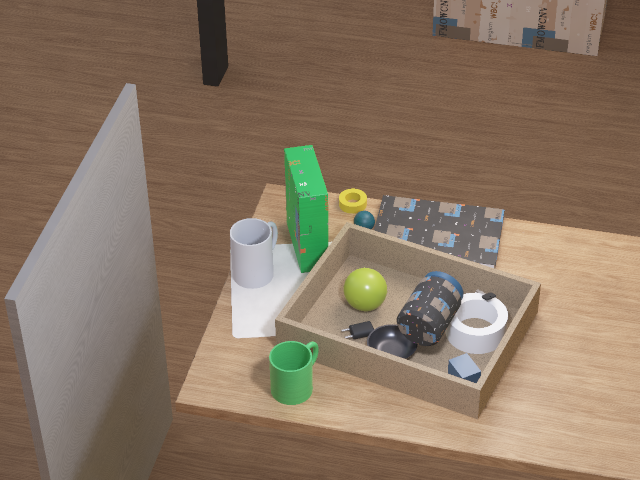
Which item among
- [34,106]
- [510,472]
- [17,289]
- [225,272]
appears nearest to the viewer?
[17,289]

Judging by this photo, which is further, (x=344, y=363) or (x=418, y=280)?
(x=418, y=280)

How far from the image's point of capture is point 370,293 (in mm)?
2849

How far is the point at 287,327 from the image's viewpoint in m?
2.785

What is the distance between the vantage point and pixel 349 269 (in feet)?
9.813

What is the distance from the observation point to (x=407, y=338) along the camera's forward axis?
2.775 metres

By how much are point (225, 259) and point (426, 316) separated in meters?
1.581

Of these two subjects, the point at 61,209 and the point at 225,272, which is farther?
the point at 225,272

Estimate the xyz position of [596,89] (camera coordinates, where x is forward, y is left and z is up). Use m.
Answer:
(4.804, -0.864, 0.470)

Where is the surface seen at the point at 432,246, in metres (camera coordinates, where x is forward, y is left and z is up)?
(3.012, -0.220, -0.013)

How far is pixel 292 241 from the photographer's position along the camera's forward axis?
3.049 meters

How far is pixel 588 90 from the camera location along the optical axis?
480.0 centimetres

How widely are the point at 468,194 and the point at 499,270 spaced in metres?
1.564

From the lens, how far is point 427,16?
5.122m

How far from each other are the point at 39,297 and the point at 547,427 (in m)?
0.932

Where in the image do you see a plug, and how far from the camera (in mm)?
(359, 330), 2840 mm

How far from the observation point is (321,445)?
3.725m

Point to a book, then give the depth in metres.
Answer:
[444, 227], 3.054 metres

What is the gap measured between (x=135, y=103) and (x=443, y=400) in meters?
0.923
